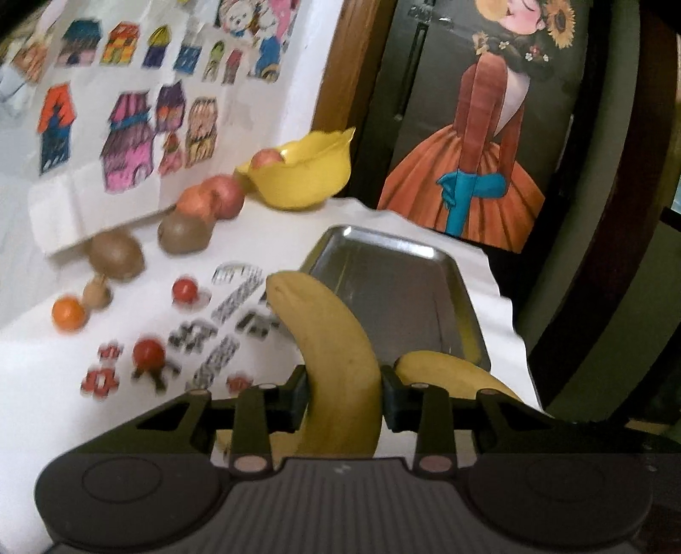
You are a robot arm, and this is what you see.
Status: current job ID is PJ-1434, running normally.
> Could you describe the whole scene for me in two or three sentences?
A black gripper holds a banana above a table covered in white, where round fruits, a shiny tray and a yellow bowl are set out. Colorful drawings of houses hang on the left, and behind the table is a dark surface with a picture of a woman in an orange dress and blue gloves. Some dark and red printed markings can also be seen on the white covering.
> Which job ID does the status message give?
The job ID is PJ-1434.
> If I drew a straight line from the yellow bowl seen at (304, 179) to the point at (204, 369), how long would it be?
35.6cm
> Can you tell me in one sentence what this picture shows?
A black gripper is holding a banana over a white-covered table with various fruits, a metal tray and a yellow bowl on it.
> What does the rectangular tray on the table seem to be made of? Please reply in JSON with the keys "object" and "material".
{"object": "tray", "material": "metal"}
